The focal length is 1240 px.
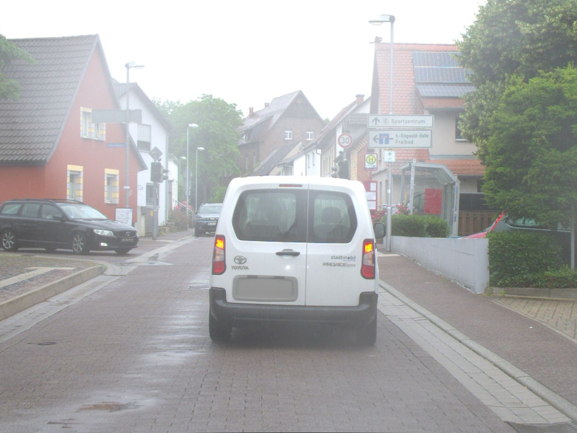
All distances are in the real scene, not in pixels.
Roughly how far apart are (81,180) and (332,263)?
3611 cm

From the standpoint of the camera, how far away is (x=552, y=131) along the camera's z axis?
1972 cm

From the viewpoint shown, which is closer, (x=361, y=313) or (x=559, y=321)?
(x=361, y=313)

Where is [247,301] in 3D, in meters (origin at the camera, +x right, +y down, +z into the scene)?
(-0.41, 0.85, 12.37)

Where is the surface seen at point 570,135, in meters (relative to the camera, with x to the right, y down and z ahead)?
(4.59, -1.30, 20.09)

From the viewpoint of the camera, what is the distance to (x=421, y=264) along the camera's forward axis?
27046 mm

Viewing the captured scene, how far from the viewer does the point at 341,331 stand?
12.3m

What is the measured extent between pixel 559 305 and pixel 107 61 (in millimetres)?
34173

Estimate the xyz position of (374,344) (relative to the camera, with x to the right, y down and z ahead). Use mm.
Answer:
(863, 1270, 12408)

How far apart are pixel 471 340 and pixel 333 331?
2412 millimetres

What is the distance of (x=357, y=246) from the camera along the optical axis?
1232cm

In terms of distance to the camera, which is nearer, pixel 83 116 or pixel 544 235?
pixel 544 235

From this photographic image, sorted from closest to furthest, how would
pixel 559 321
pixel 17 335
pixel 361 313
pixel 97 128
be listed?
pixel 361 313
pixel 17 335
pixel 559 321
pixel 97 128

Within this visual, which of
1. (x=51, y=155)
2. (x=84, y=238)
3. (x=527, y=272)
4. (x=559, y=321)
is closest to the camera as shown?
(x=559, y=321)

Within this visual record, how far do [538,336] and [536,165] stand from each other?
697cm

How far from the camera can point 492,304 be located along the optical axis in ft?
60.3

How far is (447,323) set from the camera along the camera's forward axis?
1580 cm

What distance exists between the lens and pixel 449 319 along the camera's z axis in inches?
640

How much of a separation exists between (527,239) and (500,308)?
2.41 meters

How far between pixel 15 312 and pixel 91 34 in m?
34.4

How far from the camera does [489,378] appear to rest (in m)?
11.1

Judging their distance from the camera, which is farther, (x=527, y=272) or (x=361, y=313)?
(x=527, y=272)

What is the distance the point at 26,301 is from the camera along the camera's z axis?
17056 mm
